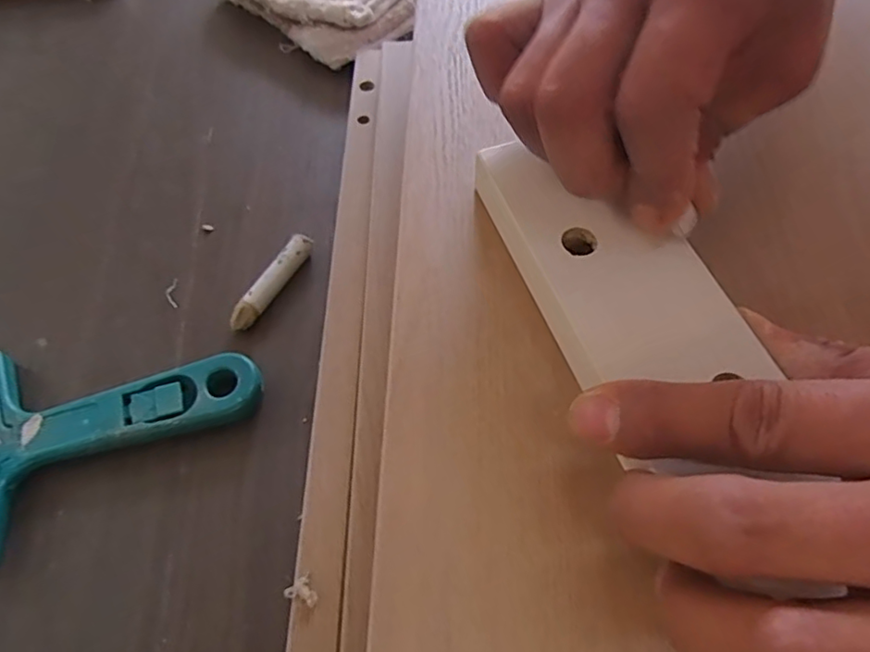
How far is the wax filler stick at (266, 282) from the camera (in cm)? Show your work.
Edges: (308, 237), (231, 330)
Actual span: about 6.4 cm
Apparent span = sqrt((308 - 231)^2 + (330 - 237)^2) = 121 px
Focal length: about 590 px
Depth = focal length * actual span / apparent span = 590 * 6.4 / 121 = 31.2 cm
